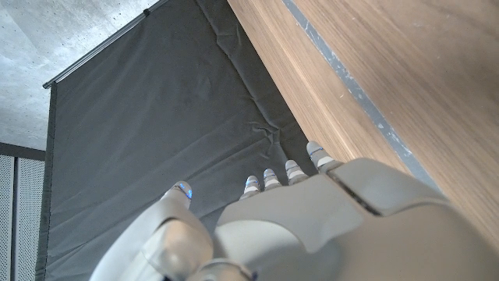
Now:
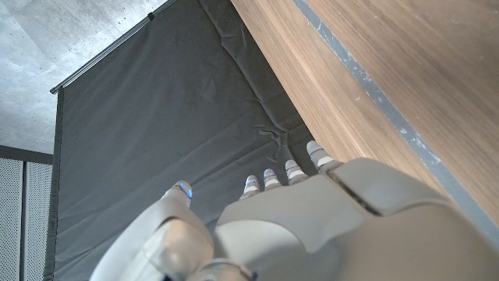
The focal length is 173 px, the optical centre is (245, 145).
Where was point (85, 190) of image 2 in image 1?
[78, 186]
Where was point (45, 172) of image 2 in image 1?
[38, 168]
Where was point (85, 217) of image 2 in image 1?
[78, 212]
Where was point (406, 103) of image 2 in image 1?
[382, 99]
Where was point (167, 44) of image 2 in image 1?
[162, 41]
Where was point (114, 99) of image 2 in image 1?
[108, 95]
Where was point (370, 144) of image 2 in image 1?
[354, 140]
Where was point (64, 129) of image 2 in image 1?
[57, 124]
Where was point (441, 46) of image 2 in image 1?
[407, 47]
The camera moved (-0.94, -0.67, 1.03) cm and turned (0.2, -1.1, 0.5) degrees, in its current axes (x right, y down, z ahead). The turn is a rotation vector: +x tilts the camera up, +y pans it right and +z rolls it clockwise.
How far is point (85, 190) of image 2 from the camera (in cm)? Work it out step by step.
Match in image 1: (78, 186)
Lens distortion: small
Without the rotation = (78, 186) rotated by (-0.2, 1.1, -0.5) degrees = (85, 187)
Parallax in y = 187 − 190 = -3 px, too small to triangulate
Depth ≈ 58.3 cm
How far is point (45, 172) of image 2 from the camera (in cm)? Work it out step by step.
Match in image 1: (38, 168)
Lens distortion: small
Without the rotation = (38, 168) rotated by (-0.2, 1.1, -0.5) degrees = (46, 170)
Parallax in y = 170 − 172 = -2 px, too small to triangulate
Depth ≈ 115.7 cm
